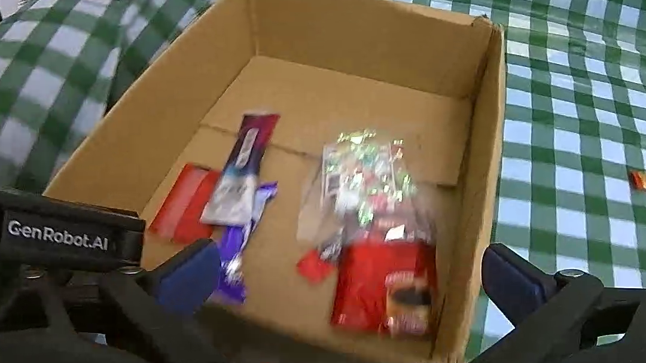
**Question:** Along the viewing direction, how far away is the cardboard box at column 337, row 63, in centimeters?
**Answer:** Around 50.8 centimeters

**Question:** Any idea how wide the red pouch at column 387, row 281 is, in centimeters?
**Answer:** Around 7.3 centimeters

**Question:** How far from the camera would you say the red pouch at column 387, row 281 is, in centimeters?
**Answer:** Around 31.9 centimeters

